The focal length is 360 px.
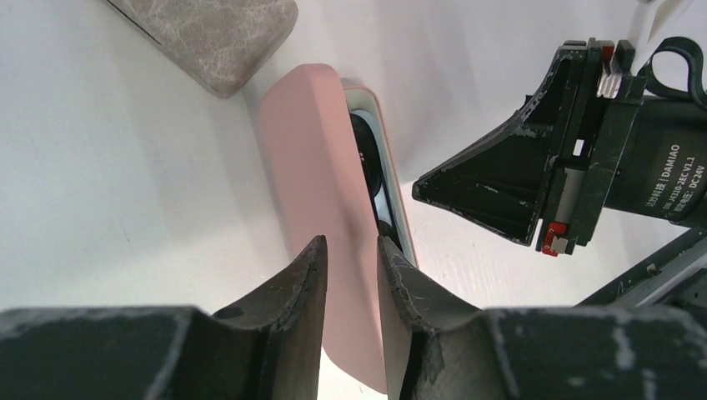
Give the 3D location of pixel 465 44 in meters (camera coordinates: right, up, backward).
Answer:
(0.089, 0.129, -0.291)

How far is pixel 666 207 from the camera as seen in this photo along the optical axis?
0.523ft

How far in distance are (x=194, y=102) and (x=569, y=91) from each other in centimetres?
19.6

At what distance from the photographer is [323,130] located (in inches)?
6.09

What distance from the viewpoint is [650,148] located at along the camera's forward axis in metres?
0.154

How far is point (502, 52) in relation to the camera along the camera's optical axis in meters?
0.307

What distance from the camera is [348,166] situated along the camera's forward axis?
160 millimetres

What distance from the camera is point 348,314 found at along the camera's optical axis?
17.3cm

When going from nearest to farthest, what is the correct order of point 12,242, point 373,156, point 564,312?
point 564,312 < point 12,242 < point 373,156

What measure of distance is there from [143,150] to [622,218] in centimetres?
44.0

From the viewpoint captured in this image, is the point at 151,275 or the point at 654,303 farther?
the point at 654,303

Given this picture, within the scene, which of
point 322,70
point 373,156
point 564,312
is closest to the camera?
point 564,312

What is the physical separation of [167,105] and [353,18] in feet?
0.449

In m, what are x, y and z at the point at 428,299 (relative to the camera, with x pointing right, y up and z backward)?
(0.016, -0.022, -0.081)

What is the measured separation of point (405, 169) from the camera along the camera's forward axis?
0.267m

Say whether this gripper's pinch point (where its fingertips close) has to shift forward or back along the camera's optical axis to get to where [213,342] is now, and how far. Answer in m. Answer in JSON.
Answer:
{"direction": "back", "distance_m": 0.111}

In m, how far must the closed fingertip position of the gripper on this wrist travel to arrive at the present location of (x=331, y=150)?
0.042

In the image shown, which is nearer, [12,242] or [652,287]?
[12,242]

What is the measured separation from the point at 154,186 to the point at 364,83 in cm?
15.0

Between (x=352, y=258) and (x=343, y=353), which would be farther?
(x=343, y=353)

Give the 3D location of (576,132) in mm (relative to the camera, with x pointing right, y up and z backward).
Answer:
(100, 32, -162)

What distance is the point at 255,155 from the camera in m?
0.223

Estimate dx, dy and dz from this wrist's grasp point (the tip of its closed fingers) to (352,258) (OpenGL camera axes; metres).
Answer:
(0.000, -0.008, -0.012)

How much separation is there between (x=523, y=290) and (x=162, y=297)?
28.1 centimetres

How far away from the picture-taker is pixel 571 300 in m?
0.342

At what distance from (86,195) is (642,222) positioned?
1.646 feet

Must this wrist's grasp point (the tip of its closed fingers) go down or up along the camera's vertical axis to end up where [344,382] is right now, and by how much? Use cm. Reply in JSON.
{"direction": "down", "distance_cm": 10.6}
